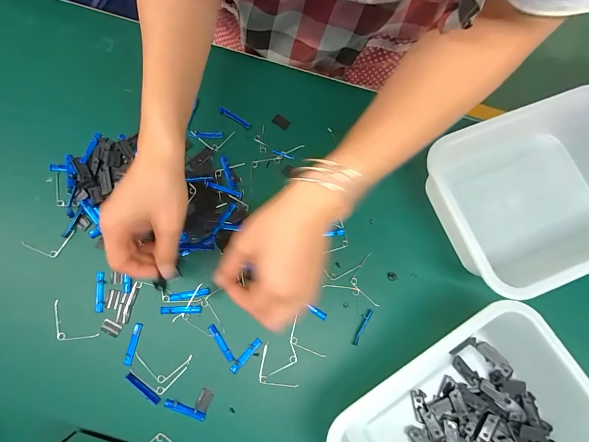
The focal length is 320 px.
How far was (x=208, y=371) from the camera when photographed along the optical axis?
337mm

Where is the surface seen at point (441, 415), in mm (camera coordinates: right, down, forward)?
(154, 210, 354)

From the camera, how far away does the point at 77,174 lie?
0.356m

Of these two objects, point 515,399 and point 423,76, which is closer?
point 423,76

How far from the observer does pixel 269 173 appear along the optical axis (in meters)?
0.401

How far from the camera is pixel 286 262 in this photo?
0.255 metres

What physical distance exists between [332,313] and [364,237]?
99 millimetres

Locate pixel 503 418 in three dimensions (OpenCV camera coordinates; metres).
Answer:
(0.218, 0.211, 0.357)

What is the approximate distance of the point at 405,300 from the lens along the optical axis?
381 millimetres

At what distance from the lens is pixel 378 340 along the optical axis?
0.365 metres

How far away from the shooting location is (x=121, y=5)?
41.35 inches

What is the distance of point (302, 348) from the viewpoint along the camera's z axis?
0.355 m

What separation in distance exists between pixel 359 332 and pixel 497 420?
163 millimetres

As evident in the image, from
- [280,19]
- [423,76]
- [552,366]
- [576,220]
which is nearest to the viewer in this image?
[423,76]

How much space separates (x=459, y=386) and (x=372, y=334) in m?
0.107

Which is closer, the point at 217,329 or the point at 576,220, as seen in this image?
the point at 217,329

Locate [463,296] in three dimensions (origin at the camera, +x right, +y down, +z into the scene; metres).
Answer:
(0.185, 0.085, 0.375)

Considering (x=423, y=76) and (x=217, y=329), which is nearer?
(x=423, y=76)

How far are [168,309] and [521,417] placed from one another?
397 millimetres

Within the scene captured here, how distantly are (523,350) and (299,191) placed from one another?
29.8 centimetres

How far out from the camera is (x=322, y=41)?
0.397 metres

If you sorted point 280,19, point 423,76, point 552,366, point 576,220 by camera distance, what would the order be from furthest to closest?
point 576,220, point 280,19, point 552,366, point 423,76

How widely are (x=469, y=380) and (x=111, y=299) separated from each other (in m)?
0.408
